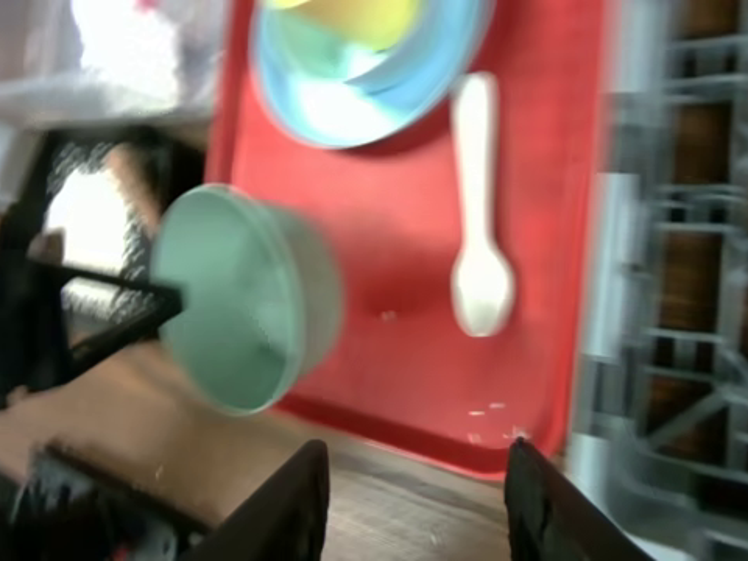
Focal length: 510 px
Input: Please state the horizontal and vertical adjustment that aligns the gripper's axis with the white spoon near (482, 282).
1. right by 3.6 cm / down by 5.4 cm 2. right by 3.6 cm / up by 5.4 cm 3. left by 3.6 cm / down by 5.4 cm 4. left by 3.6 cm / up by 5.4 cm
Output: 1
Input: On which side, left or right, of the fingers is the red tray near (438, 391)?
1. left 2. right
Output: 2
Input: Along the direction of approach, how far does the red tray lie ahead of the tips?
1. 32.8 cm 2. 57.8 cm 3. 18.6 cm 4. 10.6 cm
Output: 3
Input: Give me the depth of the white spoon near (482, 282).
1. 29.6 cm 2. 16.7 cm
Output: 1
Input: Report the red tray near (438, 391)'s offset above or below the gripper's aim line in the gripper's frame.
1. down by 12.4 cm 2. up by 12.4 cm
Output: 1
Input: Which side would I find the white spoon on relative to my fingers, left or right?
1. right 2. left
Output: 1
